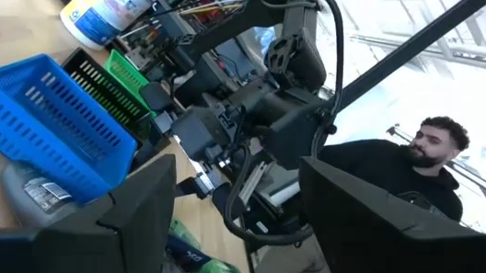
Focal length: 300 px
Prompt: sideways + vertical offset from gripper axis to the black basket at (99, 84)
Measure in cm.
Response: 18.8 cm left, 5.8 cm down.

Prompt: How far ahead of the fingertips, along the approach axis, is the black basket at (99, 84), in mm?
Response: 363 mm.

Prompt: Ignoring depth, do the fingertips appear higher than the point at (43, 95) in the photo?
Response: No.

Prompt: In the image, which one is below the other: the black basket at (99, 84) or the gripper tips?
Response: The gripper tips.

